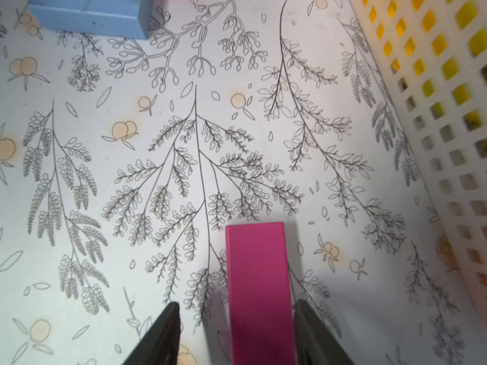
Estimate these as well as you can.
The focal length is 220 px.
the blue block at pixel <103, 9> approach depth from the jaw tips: 9.4 cm
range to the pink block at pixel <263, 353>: 10.1 cm
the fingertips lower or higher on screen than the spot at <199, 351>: higher
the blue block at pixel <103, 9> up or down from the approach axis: up
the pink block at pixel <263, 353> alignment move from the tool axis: 1.2 cm to the right, then 2.0 cm down
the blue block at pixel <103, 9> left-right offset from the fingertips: 7.7 cm to the left
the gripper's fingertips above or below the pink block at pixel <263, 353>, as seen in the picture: above
